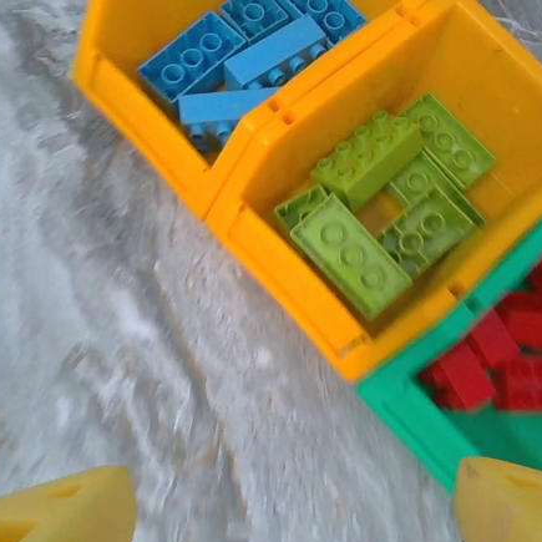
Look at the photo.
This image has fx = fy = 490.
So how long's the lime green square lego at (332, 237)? Approximately 6.5 cm.
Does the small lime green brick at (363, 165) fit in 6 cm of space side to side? Yes.
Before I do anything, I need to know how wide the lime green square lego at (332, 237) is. Approximately 3.3 cm.
